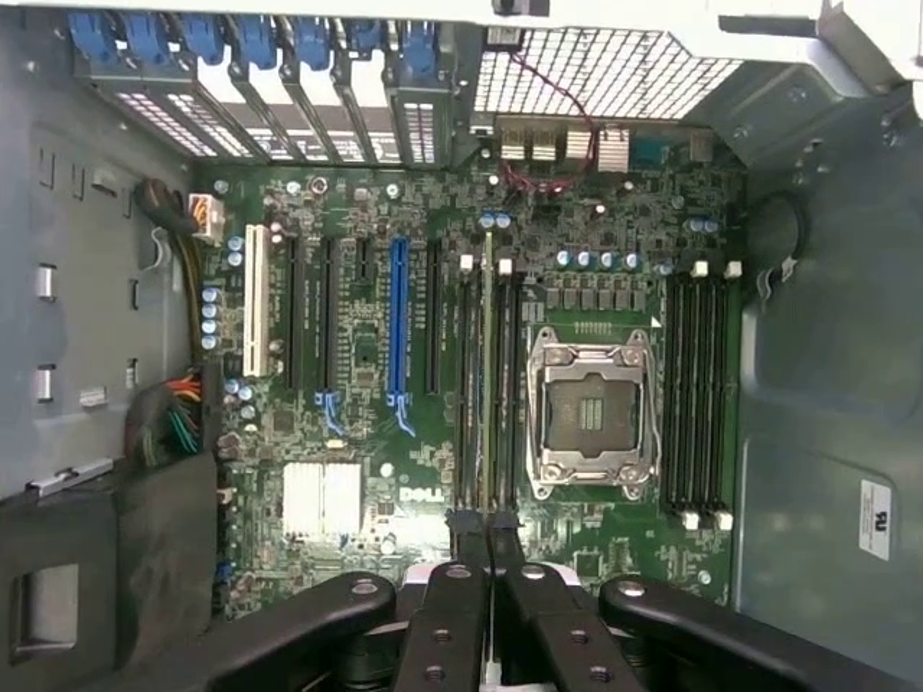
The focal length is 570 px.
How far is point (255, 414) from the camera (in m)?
0.334
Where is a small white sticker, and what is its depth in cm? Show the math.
Pixel: (876, 496)
Edge pixels: (874, 553), (877, 483)
Size in pixels = √((877 − 874)² + (553 − 483)²) = 70 px
Real size ≈ 3.0 cm
Depth = focal length × real size ÷ size in pixels = 570 × 3.0 ÷ 70 = 24.4 cm
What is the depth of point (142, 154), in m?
0.274
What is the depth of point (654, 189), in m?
0.340
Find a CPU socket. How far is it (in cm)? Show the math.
Pixel: (592, 436)
Edge pixels: (593, 345), (593, 485)
Size in pixels = 485 − 345 = 140 px
Real size ≈ 8.3 cm
Depth = focal length × real size ÷ size in pixels = 570 × 8.3 ÷ 140 = 33.8 cm
